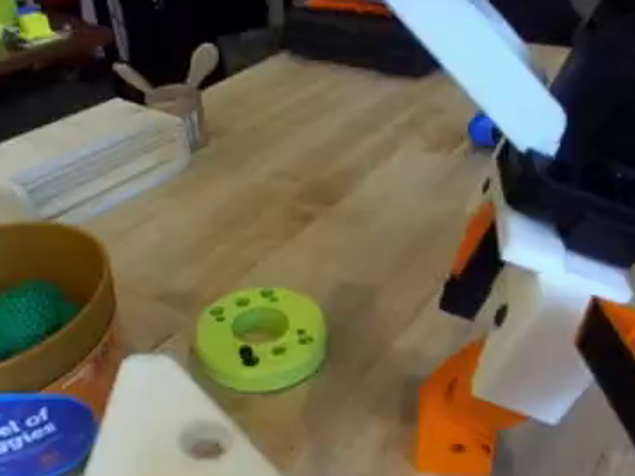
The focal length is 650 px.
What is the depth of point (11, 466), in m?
0.339
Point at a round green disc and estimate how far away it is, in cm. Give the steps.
Pixel: (260, 327)
Opposite edges: (196, 340), (324, 340)
Size in the image = 324 - 196 = 128 px
True size ≈ 8.4 cm
Depth = focal length × true size / size in the image = 650 × 8.4 / 128 = 42.7 cm
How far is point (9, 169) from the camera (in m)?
0.583
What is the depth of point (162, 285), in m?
0.510
